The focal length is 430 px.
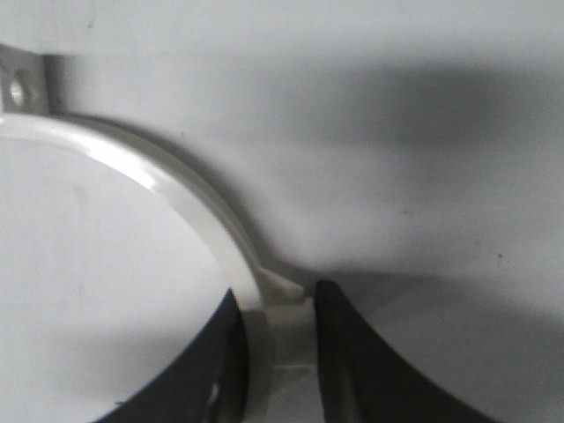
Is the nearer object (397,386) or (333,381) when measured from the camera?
(397,386)

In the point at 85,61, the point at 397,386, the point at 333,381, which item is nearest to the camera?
the point at 397,386

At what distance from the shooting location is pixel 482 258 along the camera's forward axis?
5.11 inches

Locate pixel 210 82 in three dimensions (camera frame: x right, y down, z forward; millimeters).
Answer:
(-19, -32, 118)

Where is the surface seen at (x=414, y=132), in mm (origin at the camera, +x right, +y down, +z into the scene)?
(38, -19, 123)

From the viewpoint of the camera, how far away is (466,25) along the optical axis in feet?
0.390

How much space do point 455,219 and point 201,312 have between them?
0.080 metres

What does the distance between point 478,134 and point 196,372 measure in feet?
0.324

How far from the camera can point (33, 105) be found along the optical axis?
111 millimetres

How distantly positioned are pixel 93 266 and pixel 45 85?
0.167ft

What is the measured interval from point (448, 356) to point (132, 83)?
0.122m

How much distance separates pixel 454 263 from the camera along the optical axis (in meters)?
0.130

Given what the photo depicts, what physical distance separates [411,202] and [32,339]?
118mm

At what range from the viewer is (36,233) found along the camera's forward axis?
12.4 centimetres

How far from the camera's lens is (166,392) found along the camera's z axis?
0.069 metres

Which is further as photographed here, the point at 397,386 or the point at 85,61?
the point at 85,61

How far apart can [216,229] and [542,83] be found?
0.324 ft

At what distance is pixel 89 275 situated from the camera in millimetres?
127

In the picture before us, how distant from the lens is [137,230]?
12.5cm

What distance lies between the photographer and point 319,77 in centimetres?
12.0

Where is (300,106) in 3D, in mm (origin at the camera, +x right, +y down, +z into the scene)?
(6, -26, 121)

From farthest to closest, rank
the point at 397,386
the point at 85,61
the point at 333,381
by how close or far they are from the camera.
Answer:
the point at 85,61, the point at 333,381, the point at 397,386

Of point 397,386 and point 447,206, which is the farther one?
point 447,206
